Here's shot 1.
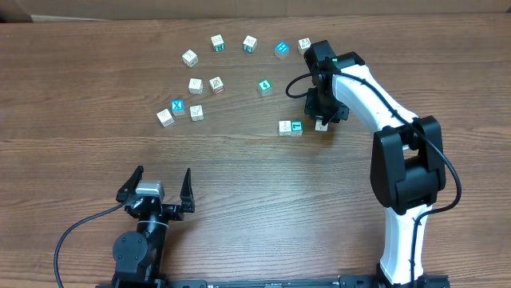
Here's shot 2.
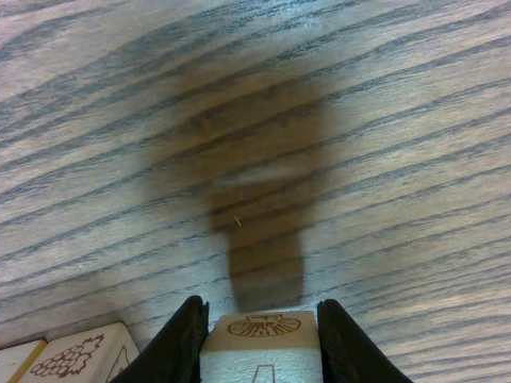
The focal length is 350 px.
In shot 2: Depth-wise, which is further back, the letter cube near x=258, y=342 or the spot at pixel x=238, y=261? The spot at pixel x=238, y=261
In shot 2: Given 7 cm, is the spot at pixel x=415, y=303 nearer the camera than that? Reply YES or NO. NO
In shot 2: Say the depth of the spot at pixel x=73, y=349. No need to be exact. 12 cm
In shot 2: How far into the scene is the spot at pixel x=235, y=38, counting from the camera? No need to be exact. 10 cm
